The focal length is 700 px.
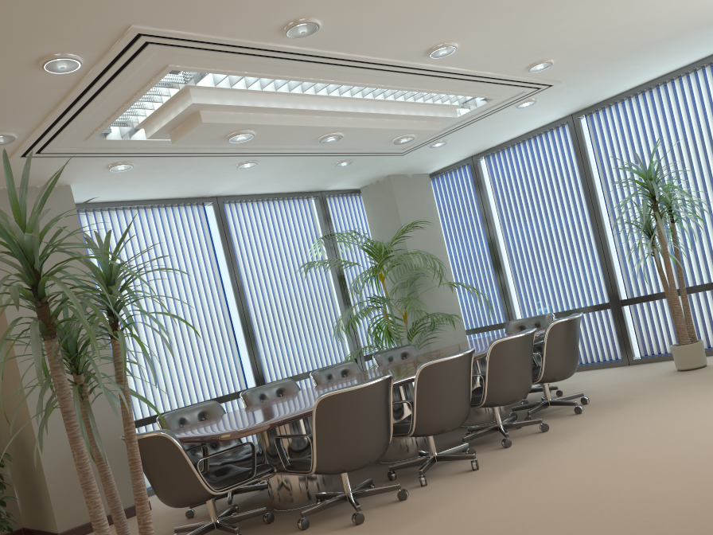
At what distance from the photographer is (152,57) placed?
4.33 m

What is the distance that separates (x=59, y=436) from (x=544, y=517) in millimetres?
4247

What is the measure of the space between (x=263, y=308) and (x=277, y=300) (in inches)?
9.0

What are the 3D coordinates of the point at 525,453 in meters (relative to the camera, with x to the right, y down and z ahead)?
(1.25, 1.37, 5.07)

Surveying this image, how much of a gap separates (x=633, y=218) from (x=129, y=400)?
22.5 feet

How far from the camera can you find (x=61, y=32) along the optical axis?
380 cm

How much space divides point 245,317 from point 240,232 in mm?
1074

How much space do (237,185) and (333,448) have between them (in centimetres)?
441

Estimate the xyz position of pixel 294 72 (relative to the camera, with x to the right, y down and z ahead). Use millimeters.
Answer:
(-435, -1361, 5076)

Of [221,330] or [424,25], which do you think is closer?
[424,25]

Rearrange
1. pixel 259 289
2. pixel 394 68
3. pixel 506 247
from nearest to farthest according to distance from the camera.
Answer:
pixel 394 68, pixel 259 289, pixel 506 247

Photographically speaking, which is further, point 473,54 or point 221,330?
point 221,330

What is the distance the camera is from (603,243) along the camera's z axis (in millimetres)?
8232

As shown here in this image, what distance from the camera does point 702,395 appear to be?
18.4 ft

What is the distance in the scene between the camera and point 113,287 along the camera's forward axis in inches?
96.8

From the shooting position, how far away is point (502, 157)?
9.24 meters

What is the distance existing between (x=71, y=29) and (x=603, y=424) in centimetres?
451

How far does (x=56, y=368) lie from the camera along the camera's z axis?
7.93 ft

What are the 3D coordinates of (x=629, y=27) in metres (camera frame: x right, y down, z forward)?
(2.21, -1.93, 5.79)

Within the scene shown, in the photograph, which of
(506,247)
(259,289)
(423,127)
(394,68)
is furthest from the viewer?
(506,247)

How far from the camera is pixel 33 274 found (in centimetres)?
244

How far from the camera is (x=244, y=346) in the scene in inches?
322
